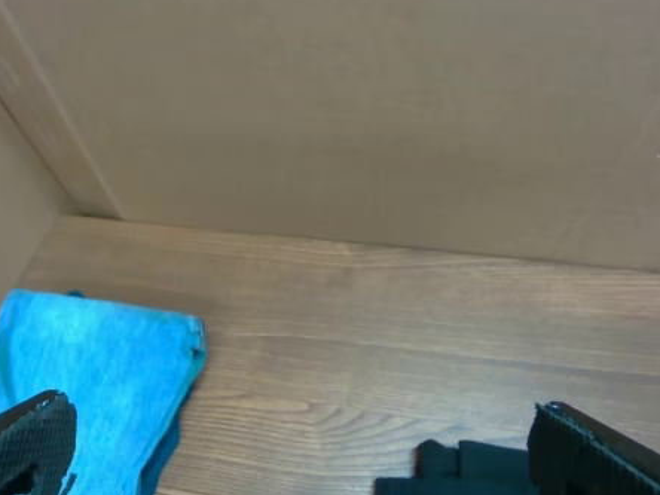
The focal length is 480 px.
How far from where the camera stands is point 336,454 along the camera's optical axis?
0.568 metres

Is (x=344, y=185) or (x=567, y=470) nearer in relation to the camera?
(x=567, y=470)

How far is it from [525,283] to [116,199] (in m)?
0.625

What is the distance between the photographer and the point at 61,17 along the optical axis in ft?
1.595

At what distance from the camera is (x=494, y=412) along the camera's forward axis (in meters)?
0.595

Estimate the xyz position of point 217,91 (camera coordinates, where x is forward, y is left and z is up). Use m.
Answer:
(0.544, 0.128, 0.178)

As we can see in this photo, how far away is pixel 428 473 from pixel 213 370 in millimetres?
292

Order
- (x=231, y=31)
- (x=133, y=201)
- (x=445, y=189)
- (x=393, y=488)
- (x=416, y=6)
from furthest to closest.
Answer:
1. (x=133, y=201)
2. (x=445, y=189)
3. (x=393, y=488)
4. (x=231, y=31)
5. (x=416, y=6)

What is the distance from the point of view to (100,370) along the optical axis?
0.537m

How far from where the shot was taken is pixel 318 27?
466mm

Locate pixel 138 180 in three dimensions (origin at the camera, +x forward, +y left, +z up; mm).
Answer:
(690, 278, 97)

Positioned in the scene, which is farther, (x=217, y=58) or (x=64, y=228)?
(x=64, y=228)

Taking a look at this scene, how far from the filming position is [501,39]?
17.98 inches

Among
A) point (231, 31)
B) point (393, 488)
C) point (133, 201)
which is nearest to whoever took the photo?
point (231, 31)

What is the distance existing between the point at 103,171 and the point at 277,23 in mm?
369

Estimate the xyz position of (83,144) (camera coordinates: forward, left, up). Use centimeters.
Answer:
(64.5, 33.8, 14.1)

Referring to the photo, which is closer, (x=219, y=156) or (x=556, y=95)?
(x=556, y=95)

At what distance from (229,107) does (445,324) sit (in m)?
0.398

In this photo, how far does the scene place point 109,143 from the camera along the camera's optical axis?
25.02 inches

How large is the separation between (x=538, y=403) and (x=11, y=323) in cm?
64.3

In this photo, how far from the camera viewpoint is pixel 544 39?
1.485ft

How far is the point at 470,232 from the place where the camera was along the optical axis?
27.30 inches

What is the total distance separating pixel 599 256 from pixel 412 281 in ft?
0.872
